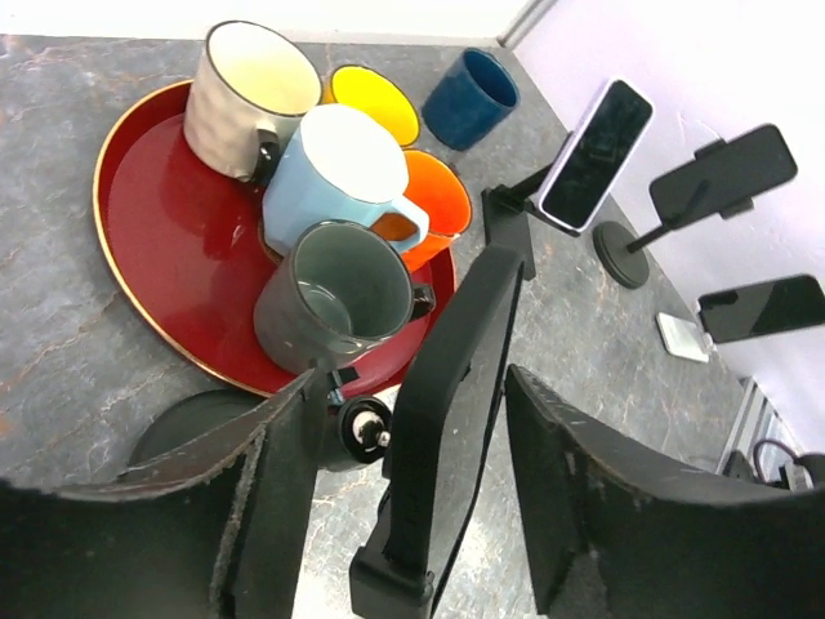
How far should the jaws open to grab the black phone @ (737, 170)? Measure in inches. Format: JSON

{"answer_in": 3.1}

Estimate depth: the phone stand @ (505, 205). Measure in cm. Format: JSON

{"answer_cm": 62.7}

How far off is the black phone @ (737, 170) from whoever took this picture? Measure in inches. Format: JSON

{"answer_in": 23.5}

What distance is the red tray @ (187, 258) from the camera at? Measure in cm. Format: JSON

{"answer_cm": 36.6}

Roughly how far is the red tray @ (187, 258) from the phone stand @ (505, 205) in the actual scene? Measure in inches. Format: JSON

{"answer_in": 15.4}

